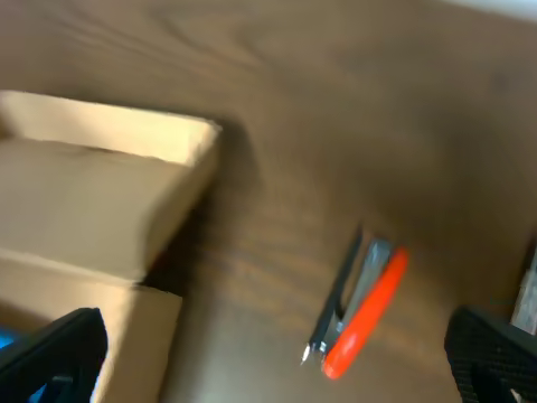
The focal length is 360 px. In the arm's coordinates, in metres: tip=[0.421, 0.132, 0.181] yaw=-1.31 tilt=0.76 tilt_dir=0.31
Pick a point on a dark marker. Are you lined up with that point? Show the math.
Dark marker: pixel (531, 281)
Where the gripper would land, going straight down: (284, 327)
Offset right in the picture ~ 0.180 m
Offset up in the picture ~ 0.033 m
Picture right, in the arm's axes = (cos(yaw), sin(yaw)) = (cos(-1.31), sin(-1.31)) = (0.258, -0.966)
Picture up, in the arm's axes = (-sin(yaw), cos(yaw)) = (0.966, 0.258)
Move = offset right * picture right + offset up * picture up = 0.180 * (0.258, -0.966) + 0.033 * (0.966, 0.258) = (0.078, -0.165) m
Goal = tip + move = (0.421, 0.132) + (0.078, -0.165) = (0.499, -0.033) m
Distance to move = sqrt(0.078**2 + (-0.165)**2) = 0.183 m
Lined up (within 0.02 m)? 0.183 >= 0.02, so no
